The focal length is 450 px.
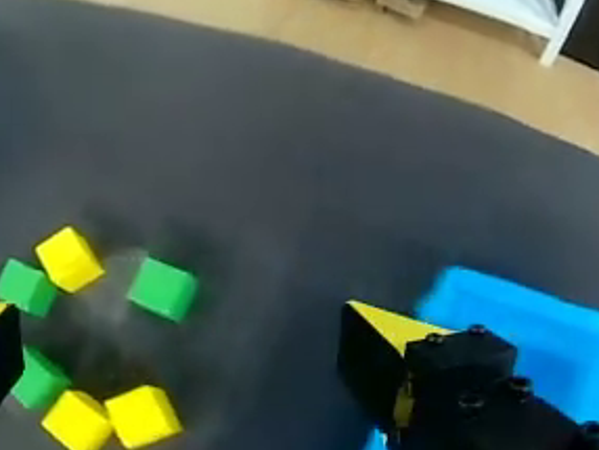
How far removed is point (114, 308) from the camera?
0.927 feet

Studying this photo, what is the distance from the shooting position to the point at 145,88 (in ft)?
1.179

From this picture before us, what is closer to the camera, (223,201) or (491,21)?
(223,201)

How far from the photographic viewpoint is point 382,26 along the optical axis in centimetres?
139.7

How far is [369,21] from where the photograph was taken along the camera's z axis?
1.404 m

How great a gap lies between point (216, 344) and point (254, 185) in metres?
0.118

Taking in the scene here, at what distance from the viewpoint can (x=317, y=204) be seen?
0.319 metres

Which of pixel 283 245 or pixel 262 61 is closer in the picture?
pixel 283 245

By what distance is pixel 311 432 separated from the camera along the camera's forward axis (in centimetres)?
25.8

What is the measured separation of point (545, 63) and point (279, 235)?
1.488 metres

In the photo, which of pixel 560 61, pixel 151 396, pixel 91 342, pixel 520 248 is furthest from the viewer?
pixel 560 61

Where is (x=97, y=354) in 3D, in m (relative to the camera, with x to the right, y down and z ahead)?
(-0.131, 0.093, 0.269)

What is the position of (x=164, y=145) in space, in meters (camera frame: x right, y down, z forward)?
(-0.106, -0.063, 0.335)

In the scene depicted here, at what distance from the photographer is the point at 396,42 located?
1373 mm

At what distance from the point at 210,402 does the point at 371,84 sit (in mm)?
278

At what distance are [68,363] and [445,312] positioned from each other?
9.42 inches

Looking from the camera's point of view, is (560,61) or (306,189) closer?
(306,189)

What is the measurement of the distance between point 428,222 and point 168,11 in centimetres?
146.4

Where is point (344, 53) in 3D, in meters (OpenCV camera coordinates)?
(0.161, -0.543, 1.353)

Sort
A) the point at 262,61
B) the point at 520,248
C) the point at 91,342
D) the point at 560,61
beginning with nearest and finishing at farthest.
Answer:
the point at 91,342 < the point at 520,248 < the point at 262,61 < the point at 560,61

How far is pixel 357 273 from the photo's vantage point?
11.81 inches

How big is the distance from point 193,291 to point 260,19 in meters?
1.353

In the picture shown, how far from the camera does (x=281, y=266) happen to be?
0.301 m
